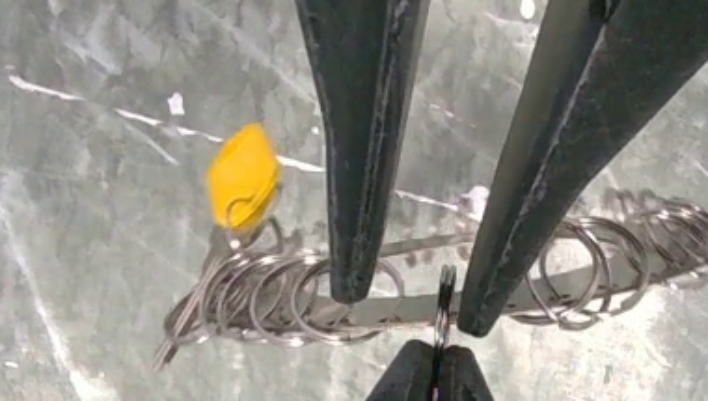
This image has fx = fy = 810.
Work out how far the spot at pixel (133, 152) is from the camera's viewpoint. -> 333 millimeters
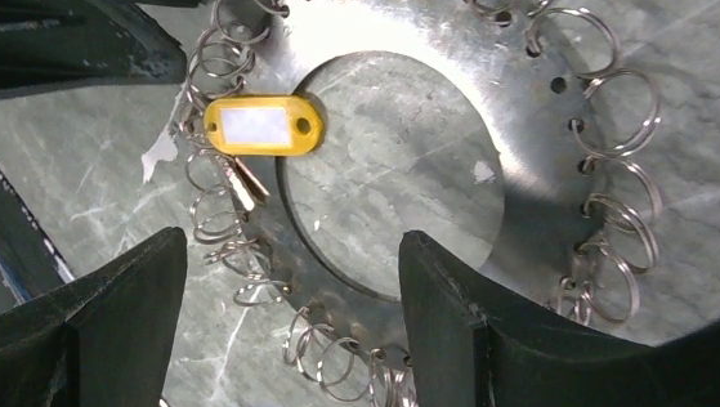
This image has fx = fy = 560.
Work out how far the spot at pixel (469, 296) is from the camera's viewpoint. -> 96 millimeters
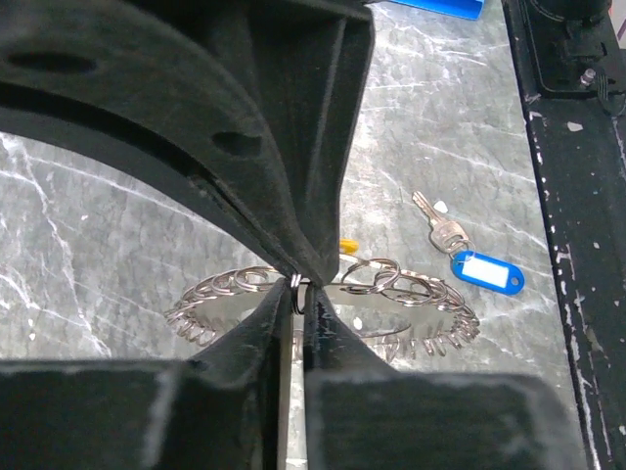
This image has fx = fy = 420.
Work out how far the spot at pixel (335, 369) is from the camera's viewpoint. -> 75 millimeters
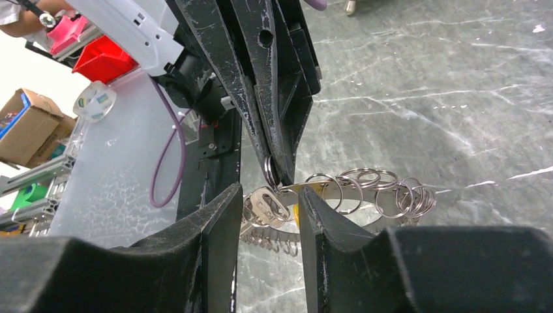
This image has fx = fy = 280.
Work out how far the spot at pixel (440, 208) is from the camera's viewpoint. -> 304 millimeters
